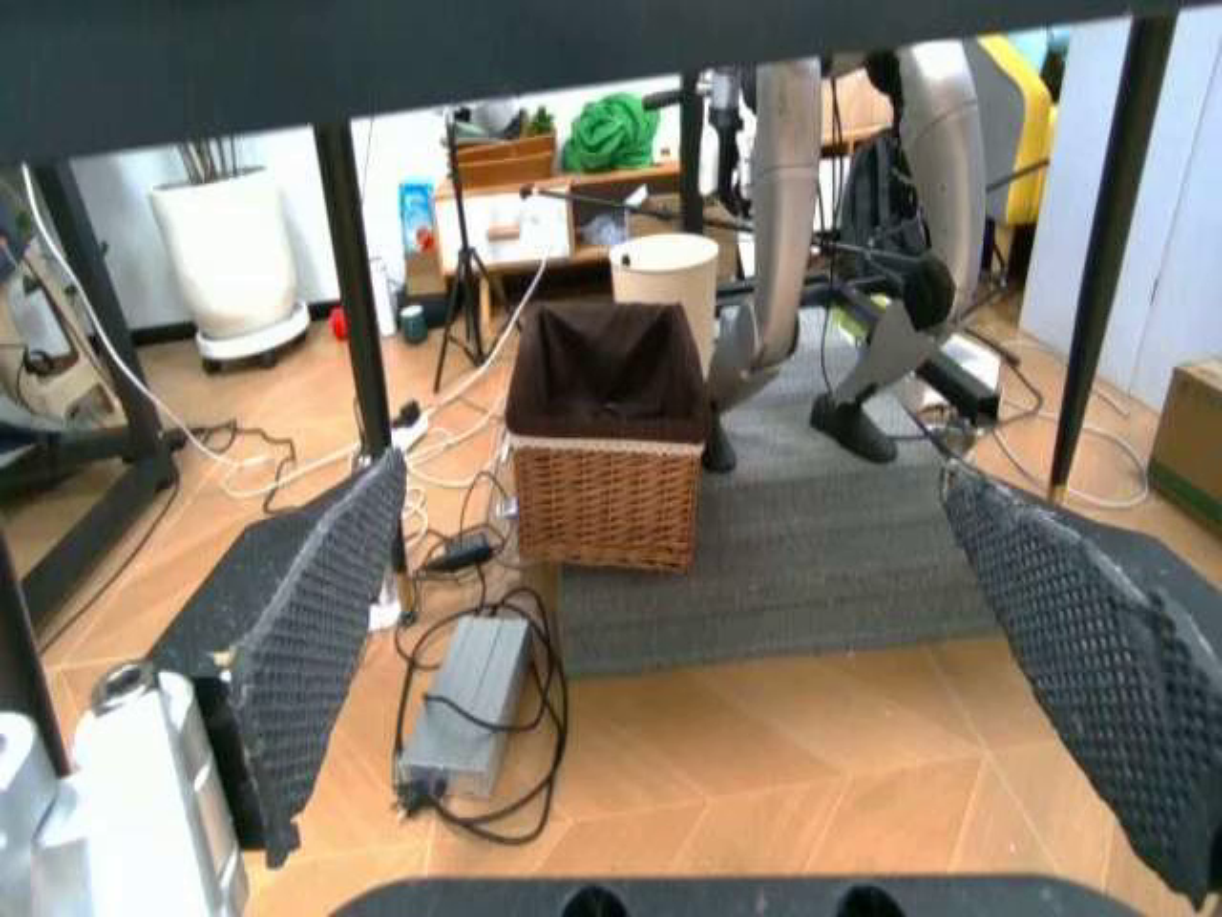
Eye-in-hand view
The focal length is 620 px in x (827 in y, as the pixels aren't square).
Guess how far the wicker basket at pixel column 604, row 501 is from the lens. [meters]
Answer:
approximately 1.01 m
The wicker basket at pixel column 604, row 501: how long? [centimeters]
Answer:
approximately 29 cm
